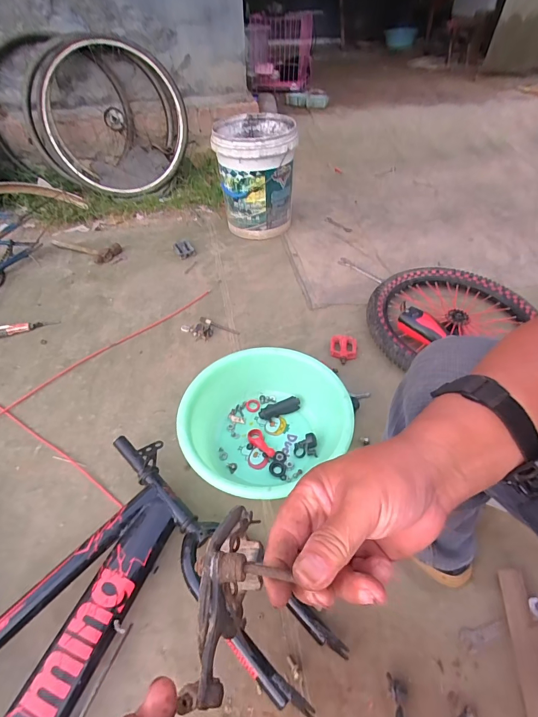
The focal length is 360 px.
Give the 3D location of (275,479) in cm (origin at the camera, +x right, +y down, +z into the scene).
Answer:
(1.3, 25.6, 76.1)

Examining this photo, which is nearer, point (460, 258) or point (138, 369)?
point (138, 369)

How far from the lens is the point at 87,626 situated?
1.780ft

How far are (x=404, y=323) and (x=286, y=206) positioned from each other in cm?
71.6

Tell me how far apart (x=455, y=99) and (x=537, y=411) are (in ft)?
7.17

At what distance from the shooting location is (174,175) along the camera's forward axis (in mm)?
1784

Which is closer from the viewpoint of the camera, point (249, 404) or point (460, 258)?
point (249, 404)

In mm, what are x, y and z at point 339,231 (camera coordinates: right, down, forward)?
(281, -509, 1438)

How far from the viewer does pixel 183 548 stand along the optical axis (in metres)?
0.63

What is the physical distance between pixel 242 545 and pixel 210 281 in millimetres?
1076

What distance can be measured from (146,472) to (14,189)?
1438 millimetres

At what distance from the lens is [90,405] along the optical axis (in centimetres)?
89.7

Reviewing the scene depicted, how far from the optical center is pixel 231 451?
2.666ft

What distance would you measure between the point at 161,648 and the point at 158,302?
89.4 centimetres

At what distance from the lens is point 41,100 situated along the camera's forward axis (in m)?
1.57

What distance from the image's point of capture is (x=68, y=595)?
0.62 meters

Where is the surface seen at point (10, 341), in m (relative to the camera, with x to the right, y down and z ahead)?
(-0.762, -0.049, 1.060)

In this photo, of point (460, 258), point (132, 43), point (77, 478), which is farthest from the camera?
point (132, 43)

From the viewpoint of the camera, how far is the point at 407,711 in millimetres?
525

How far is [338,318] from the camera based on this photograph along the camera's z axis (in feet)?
3.64

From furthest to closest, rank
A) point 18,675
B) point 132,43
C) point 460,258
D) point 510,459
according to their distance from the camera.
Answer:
point 132,43, point 460,258, point 18,675, point 510,459

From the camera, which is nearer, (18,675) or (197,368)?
(18,675)

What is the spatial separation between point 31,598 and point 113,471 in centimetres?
25.6
